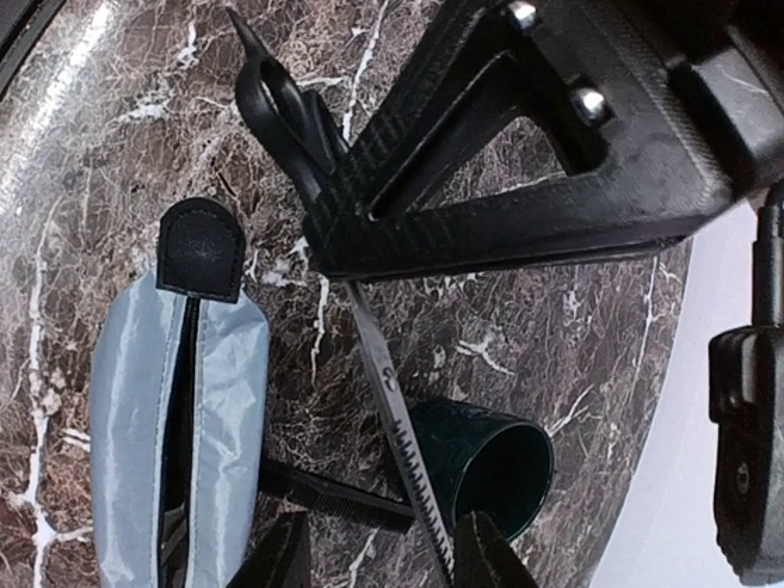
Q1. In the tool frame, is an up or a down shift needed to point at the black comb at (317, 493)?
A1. down

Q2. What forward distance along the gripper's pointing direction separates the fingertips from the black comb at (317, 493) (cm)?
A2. ~14.8 cm

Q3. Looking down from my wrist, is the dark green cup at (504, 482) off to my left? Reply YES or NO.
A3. NO

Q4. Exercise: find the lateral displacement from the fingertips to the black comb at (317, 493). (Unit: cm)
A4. 4.3 cm to the left

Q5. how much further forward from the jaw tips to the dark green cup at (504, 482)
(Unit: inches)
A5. ~6.5 in

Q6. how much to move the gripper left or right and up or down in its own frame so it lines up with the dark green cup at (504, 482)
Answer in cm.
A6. 8.7 cm to the right; 17.3 cm down

